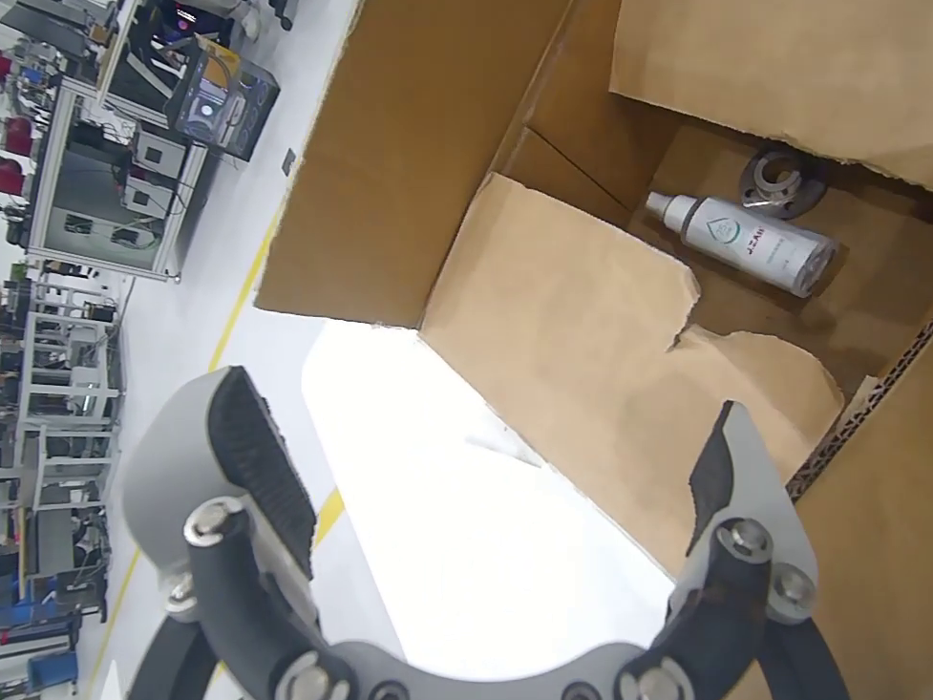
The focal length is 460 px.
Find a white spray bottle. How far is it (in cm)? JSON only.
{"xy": [741, 243], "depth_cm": 30.3}
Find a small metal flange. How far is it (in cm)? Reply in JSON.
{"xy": [776, 180], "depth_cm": 31.6}
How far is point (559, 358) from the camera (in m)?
0.24
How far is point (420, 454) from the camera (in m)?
0.55
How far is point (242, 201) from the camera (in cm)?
265.7
